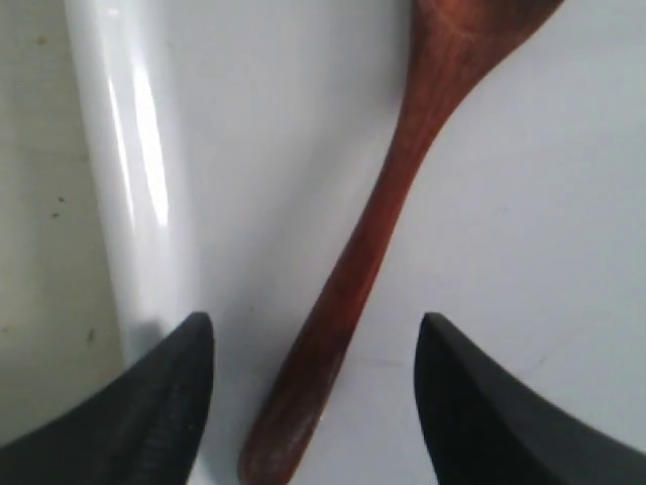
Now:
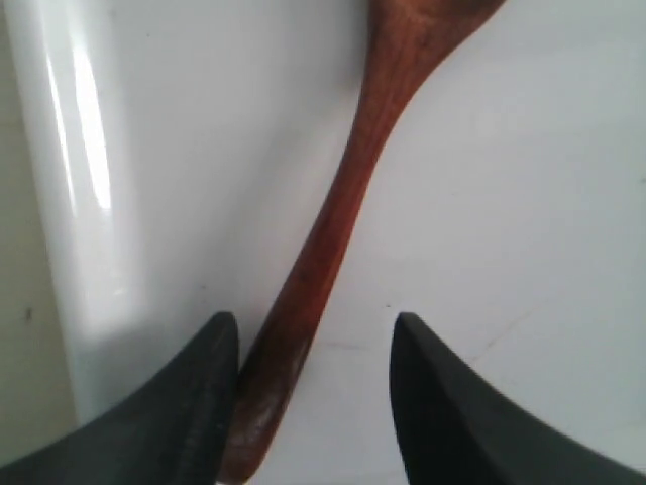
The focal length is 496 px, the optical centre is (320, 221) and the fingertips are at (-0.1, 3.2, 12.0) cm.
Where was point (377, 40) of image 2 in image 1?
[419, 57]
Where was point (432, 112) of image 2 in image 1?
[475, 124]
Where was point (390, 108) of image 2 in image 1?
[429, 124]
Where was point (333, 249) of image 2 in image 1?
[369, 260]
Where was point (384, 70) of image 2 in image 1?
[425, 86]
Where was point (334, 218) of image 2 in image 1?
[371, 230]
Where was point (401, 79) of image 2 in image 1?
[442, 95]
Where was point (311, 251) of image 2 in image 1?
[347, 262]
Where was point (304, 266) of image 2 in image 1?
[339, 277]
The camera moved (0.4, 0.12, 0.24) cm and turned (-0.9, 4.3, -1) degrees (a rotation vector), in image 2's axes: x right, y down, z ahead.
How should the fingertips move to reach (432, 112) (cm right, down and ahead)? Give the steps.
Match in image 1: (475, 124)
Lens distortion: small, but the point shifts too little to triangulate reliably
Depth ≈ 13.7 cm
Right of the camera = (x − centre x) × depth ÷ focal length = (432 − 320) × 13.7 ÷ 496 = 3.1 cm
Down from the camera = (y − centre y) × depth ÷ focal length = (112 − 221) × 13.7 ÷ 496 = -3.0 cm
From the fingertips = (right, down, depth) − fingertips = (3.1, -3.0, 13.7) − (-0.1, 3.2, 12.0) = (3.2, -6.2, 1.7) cm
Between the fingers? no
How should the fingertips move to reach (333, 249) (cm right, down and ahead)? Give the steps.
Match in image 1: (369, 260)
Lens distortion: small
With the camera's turn undone = (369, 260) rotated by (0.9, -4.3, 1) degrees = (331, 253)
Disparity in y = 253 − 249 = 4 px, too small to triangulate
Depth ≈ 11.7 cm
Right of the camera = (x − centre x) × depth ÷ focal length = (333 − 320) × 11.7 ÷ 496 = 0.3 cm
Down from the camera = (y − centre y) × depth ÷ focal length = (249 − 221) × 11.7 ÷ 496 = 0.7 cm
From the fingertips = (right, down, depth) − fingertips = (0.3, 0.7, 11.7) − (-0.1, 3.2, 12.0) = (0.4, -2.5, -0.3) cm
Between the fingers? no
